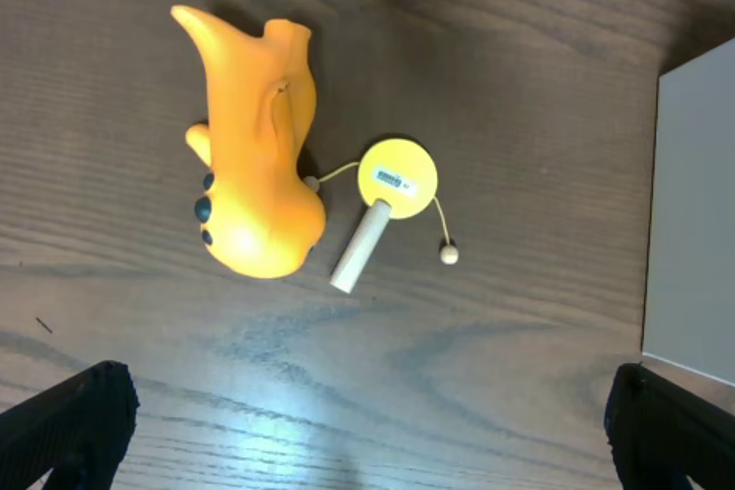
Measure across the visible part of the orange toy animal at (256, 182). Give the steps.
Physical size ≈ 13.0 cm
Edge pixels: (241, 32), (266, 277)
Size in the image = √((266 − 241)² + (277 − 32)²) = 246 px
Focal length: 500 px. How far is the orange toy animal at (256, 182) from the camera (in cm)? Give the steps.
Distance = focal length × physical size / size in the image = 500 × 13.0 / 246 = 26.4 cm
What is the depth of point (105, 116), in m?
0.32
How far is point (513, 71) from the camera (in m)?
0.33
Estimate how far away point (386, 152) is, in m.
0.32
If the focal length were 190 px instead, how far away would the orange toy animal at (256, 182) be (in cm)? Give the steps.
Distance = focal length × physical size / size in the image = 190 × 13.0 / 246 = 10.0 cm
